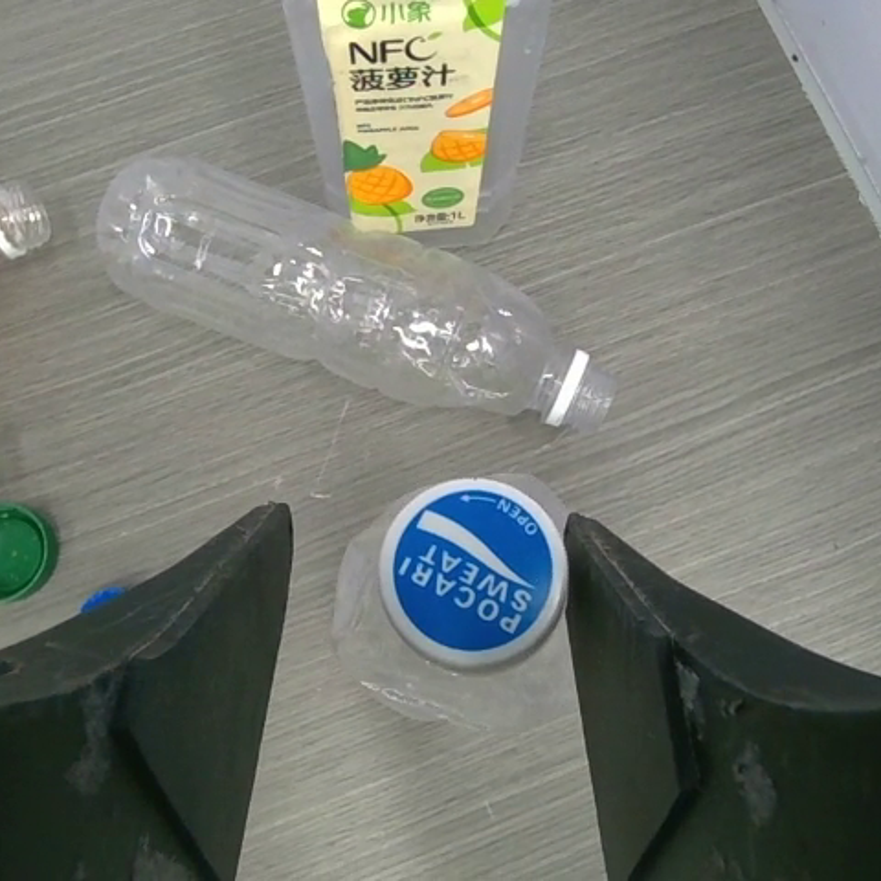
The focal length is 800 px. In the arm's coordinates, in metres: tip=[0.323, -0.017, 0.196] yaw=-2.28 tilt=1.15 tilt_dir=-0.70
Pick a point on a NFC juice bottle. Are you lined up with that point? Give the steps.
NFC juice bottle: at (417, 111)
Where the gripper would land if it went straight down: (421, 532)
Gap right in the image ≈ -0.005 m
Gap up in the image ≈ 0.146 m
Image right, in the arm's axes = (cos(yaw), sin(yaw)) = (cos(-2.28), sin(-2.28)) = (-0.651, -0.759)
Image up, in the arm's axes = (-sin(yaw), cos(yaw)) = (0.759, -0.651)
Move = gap right * image right + gap up * image up = -0.005 * (-0.651, -0.759) + 0.146 * (0.759, -0.651) = (0.114, -0.091) m
Goal = tip + move = (0.323, -0.017) + (0.114, -0.091) = (0.437, -0.108) m
Length of the move = sqrt(0.114^2 + (-0.091)^2) = 0.146 m
Lined up (within 0.02 m)? 0.146 >= 0.02, so no
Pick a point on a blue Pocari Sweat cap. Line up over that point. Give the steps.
Blue Pocari Sweat cap: at (472, 571)
Where the gripper would land if it went straight down: (421, 532)
Gap right in the image ≈ 0.009 m
Gap up in the image ≈ -0.011 m
Image right, in the arm's axes = (cos(yaw), sin(yaw)) = (cos(-2.28), sin(-2.28)) = (-0.651, -0.759)
Image up, in the arm's axes = (-sin(yaw), cos(yaw)) = (0.759, -0.651)
Move = gap right * image right + gap up * image up = 0.009 * (-0.651, -0.759) + (-0.011) * (0.759, -0.651) = (-0.014, 0.000) m
Goal = tip + move = (0.323, -0.017) + (-0.014, 0.000) = (0.309, -0.017) m
Length of the move = sqrt((-0.014)^2 + 0.000^2) = 0.014 m
Lined up to begin with (within 0.02 m)? 0.014 < 0.02, so yes
